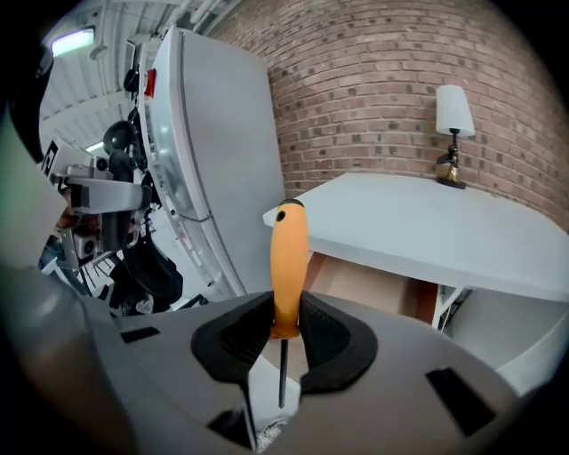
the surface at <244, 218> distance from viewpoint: 63.7 cm
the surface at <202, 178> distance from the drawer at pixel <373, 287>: 66.0 cm
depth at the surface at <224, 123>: 44.8 cm
